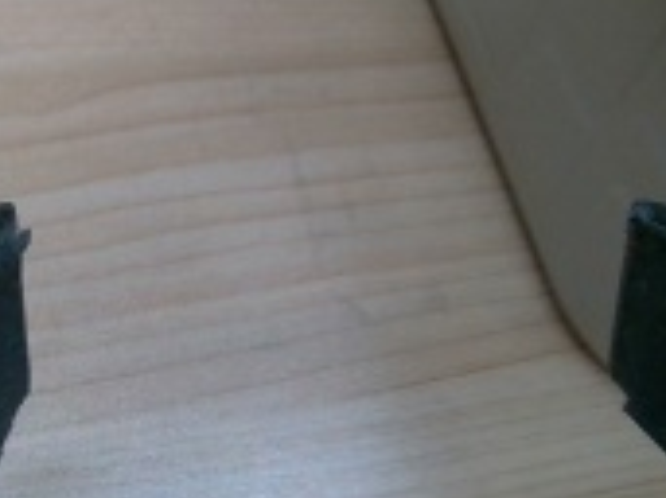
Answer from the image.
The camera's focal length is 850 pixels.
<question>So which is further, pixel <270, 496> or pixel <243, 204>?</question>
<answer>Pixel <243, 204> sits farther back.</answer>
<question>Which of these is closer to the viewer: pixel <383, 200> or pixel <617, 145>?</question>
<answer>Pixel <617, 145> is closer.</answer>
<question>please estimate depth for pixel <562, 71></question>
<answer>The depth is 6.1 inches.</answer>
